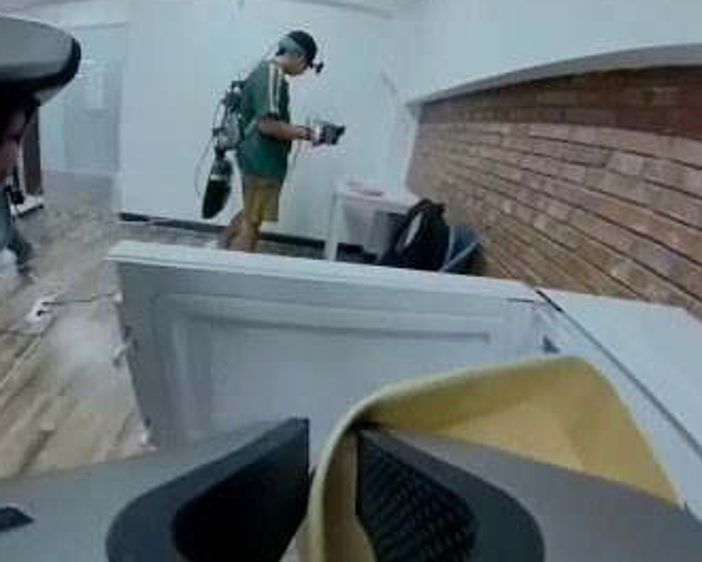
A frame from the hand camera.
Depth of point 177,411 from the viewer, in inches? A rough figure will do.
Looks like 10 in.
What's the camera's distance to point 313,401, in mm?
Around 269 mm.
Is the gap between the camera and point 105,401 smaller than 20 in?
No.
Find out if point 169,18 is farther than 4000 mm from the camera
No.
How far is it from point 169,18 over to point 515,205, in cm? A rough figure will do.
Straight line: 298 cm.
